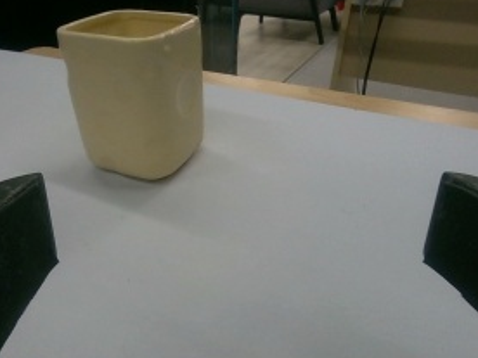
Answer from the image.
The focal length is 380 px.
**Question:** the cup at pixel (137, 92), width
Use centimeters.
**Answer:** Best guess: 9.8 cm.

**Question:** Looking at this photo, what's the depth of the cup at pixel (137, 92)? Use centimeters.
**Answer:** About 25.2 cm from the camera.

